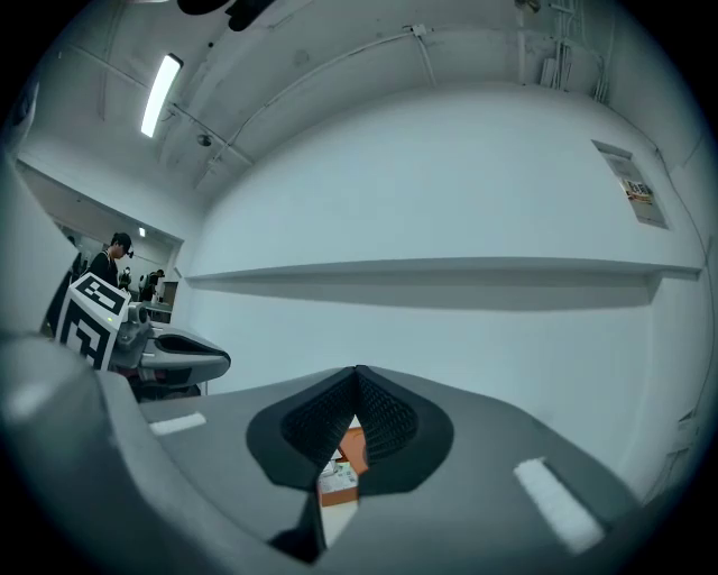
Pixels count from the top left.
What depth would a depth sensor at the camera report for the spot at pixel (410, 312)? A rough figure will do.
About 0.68 m
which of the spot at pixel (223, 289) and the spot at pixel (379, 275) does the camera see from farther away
The spot at pixel (223, 289)
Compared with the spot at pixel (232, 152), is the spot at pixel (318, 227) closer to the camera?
Yep
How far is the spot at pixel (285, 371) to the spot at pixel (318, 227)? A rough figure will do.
About 0.85 m
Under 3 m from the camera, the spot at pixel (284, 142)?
Yep
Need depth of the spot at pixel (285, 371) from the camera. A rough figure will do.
About 0.91 m
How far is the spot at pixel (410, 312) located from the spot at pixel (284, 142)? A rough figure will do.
About 2.22 m
